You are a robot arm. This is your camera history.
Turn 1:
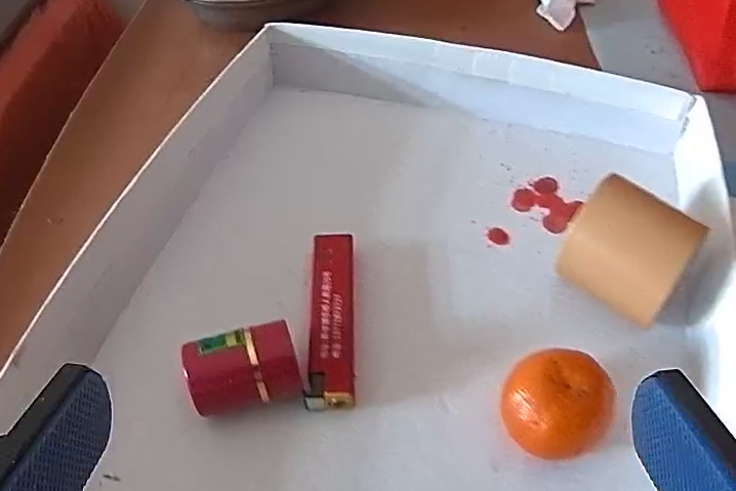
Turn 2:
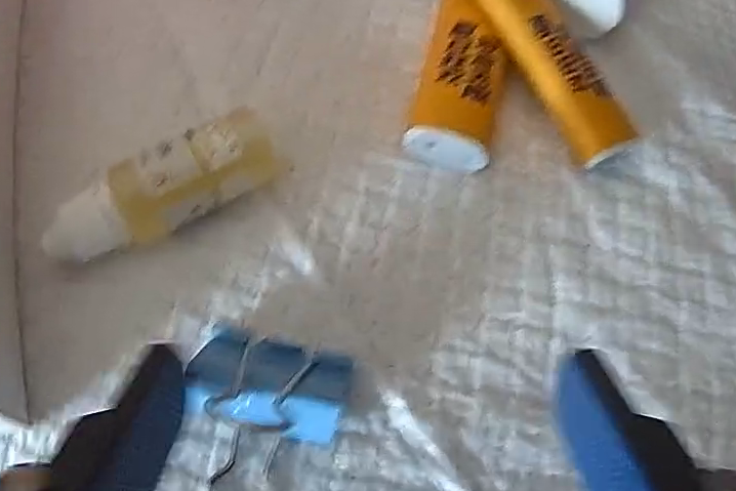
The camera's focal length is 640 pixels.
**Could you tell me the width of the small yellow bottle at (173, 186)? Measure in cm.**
2.1

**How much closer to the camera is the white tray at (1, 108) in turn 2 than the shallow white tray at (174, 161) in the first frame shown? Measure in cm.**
13.7

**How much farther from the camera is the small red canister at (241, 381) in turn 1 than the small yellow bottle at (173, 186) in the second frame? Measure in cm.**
6.9

